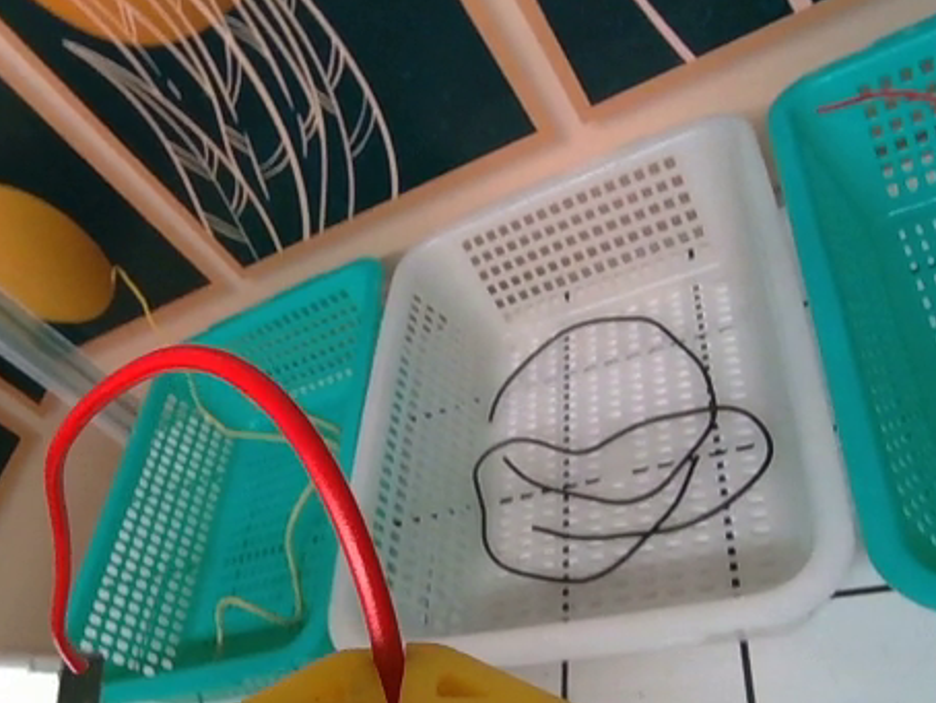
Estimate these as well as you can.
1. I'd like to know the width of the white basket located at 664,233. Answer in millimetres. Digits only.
265
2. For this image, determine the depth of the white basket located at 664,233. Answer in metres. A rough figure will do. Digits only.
0.57
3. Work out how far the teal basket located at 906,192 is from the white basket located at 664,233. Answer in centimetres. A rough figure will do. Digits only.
15
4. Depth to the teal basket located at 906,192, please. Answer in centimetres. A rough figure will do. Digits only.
50
